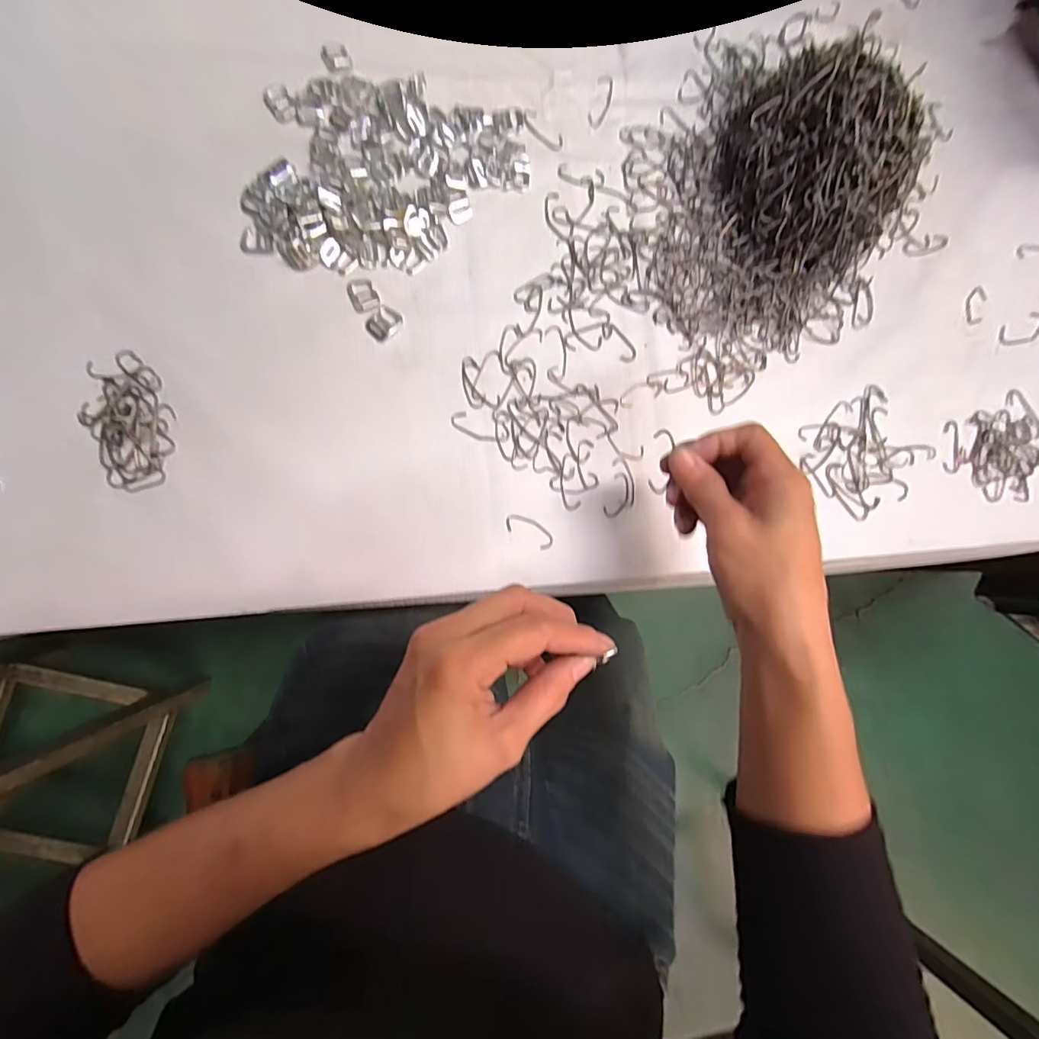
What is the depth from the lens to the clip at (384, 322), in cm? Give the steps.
Edges: (395, 310), (372, 337)
Physical span across the line of sight: about 2.5 cm
Span in the image = sqrt((395 - 372)^2 + (337 - 310)^2) = 35 px
Focal length: about 500 px
Distance = focal length * physical span / span in the image = 500 * 2.5 / 35 = 35.7 cm
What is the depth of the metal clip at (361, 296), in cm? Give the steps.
Edges: (356, 278), (370, 312)
Physical span across the line of sight: about 2.6 cm
Span in the image = sqrt((370 - 356)^2 + (312 - 278)^2) = 37 px
Distance = focal length * physical span / span in the image = 500 * 2.6 / 37 = 35.1 cm
